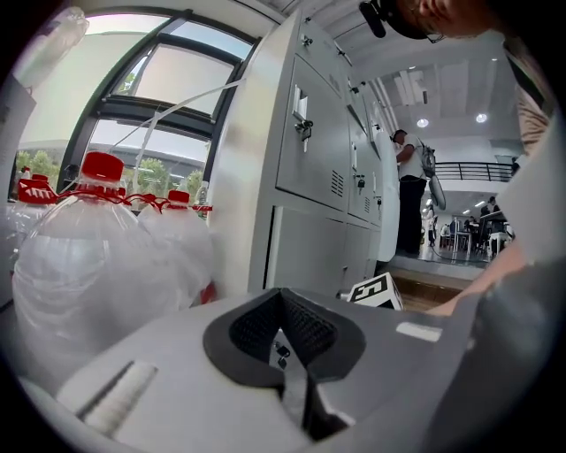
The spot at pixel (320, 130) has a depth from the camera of 11.5 inches.
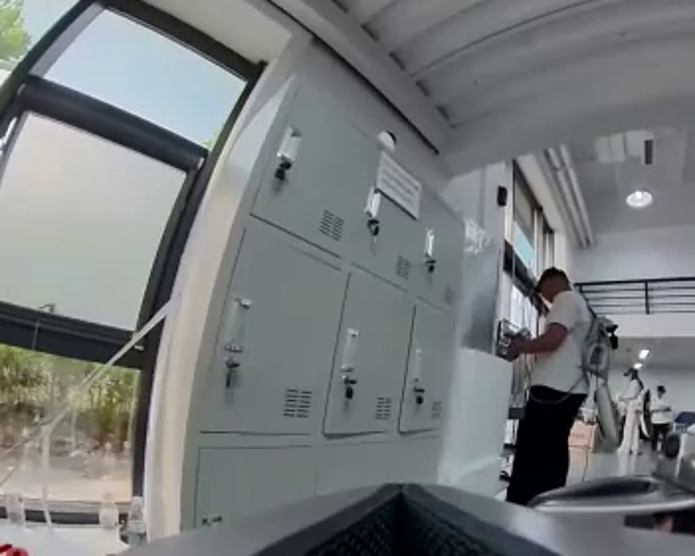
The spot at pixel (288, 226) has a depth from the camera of 28.0 inches.
